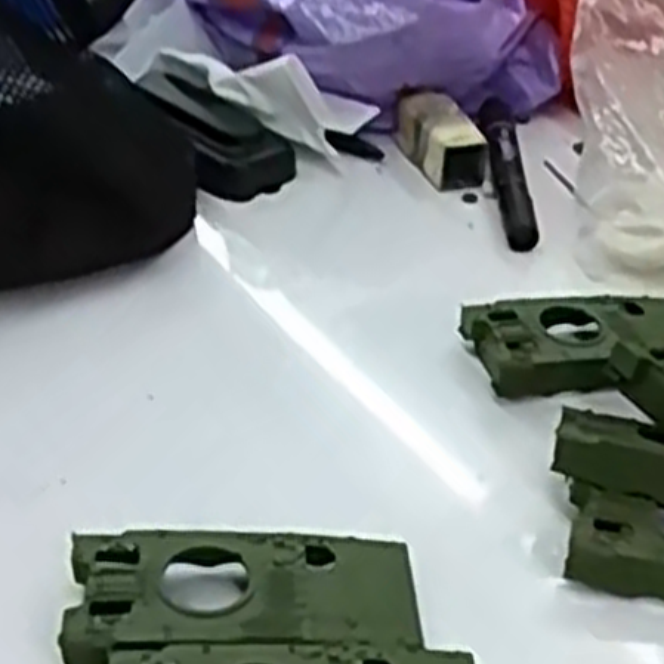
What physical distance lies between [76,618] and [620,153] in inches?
13.65

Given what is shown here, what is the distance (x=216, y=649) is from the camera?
13.22 inches

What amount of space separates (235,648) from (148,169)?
10.93 inches

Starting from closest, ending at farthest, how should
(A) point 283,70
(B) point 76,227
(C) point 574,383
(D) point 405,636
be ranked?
1. (D) point 405,636
2. (C) point 574,383
3. (B) point 76,227
4. (A) point 283,70

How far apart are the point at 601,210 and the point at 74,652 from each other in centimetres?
34.7

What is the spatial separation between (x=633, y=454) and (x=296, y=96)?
292 millimetres

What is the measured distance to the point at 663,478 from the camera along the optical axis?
39.3 cm

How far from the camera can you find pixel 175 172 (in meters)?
0.565

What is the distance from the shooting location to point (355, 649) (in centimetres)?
34.3

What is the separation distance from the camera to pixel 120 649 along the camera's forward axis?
33.6 cm

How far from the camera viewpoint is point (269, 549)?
1.227 feet

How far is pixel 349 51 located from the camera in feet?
1.990

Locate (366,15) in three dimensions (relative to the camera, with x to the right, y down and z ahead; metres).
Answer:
(0.017, -0.157, 0.596)

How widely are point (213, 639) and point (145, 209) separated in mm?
257

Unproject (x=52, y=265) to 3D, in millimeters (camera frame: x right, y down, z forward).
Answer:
(-120, -28, 521)

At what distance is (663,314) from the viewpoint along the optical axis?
0.508 m

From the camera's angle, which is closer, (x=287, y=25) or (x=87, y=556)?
(x=87, y=556)

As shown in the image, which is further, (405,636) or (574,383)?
(574,383)

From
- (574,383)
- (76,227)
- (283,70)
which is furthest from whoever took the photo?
(283,70)

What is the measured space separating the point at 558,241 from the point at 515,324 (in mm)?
106

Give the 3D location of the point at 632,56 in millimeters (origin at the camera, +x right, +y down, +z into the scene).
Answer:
(156, -142, 610)

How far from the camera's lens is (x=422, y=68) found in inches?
24.67
